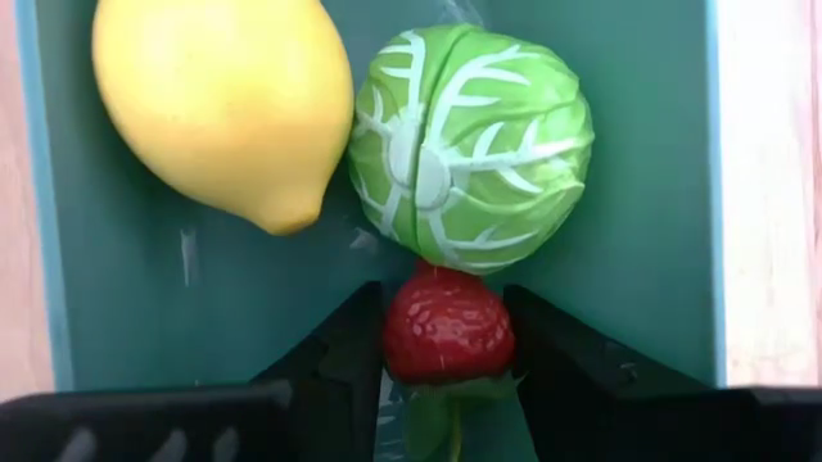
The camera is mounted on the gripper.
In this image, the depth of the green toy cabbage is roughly 75 mm.
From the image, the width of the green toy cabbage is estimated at 48 mm.
